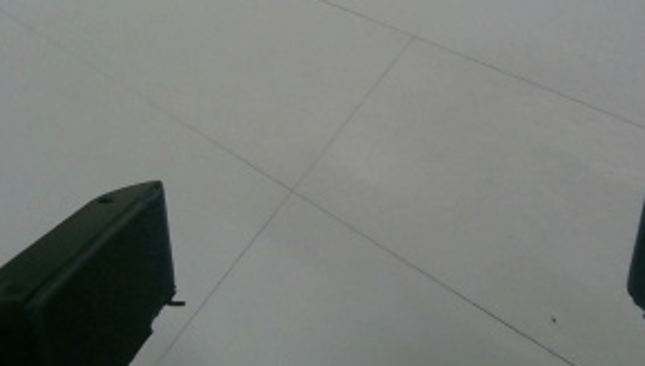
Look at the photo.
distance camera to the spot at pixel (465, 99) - 20.4 centimetres
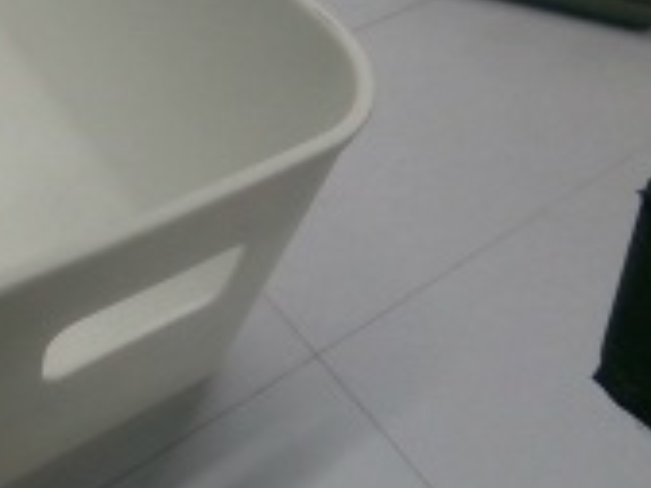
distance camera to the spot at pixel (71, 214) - 22.6 centimetres
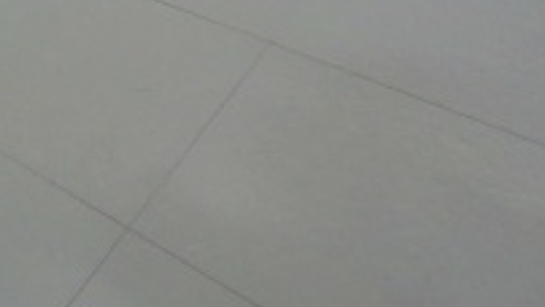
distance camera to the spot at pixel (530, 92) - 21.3 centimetres
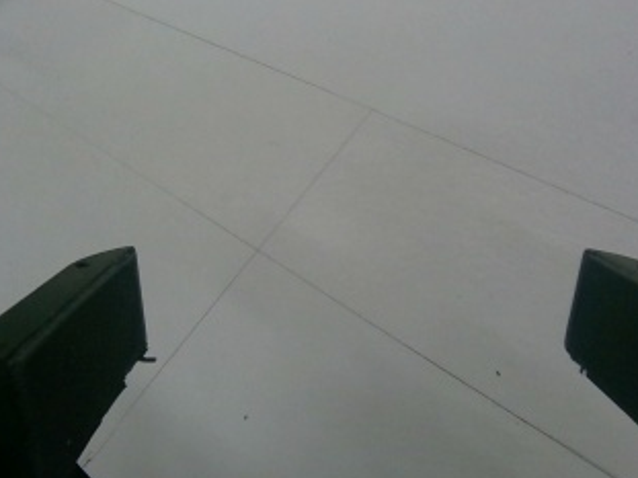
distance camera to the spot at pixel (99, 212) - 22.5 centimetres
